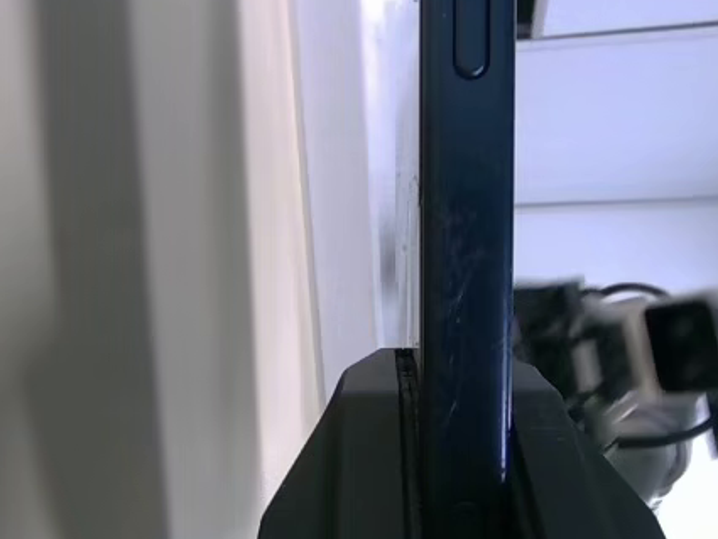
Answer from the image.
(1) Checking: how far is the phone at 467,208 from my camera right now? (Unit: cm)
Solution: The camera is 6.7cm from the phone at 467,208.
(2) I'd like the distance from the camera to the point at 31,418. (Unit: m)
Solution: Around 0.097m.
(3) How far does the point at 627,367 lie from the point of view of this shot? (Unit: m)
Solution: That's 0.280m.
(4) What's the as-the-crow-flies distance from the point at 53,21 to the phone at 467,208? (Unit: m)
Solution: Around 0.081m, point to point.
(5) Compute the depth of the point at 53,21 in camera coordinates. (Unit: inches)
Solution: Around 4.3in.
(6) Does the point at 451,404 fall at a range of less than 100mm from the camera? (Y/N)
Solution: Y
